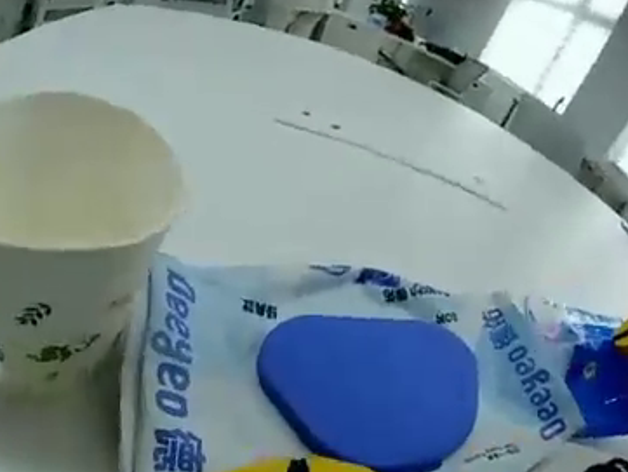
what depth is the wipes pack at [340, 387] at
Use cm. Approx. 13.2cm
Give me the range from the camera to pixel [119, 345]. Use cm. Approx. 12.3cm
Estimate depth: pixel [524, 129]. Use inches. Approx. 63.3in
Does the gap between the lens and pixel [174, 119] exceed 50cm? No
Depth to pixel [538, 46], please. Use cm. Approx. 309.3cm
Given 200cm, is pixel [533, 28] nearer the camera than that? No
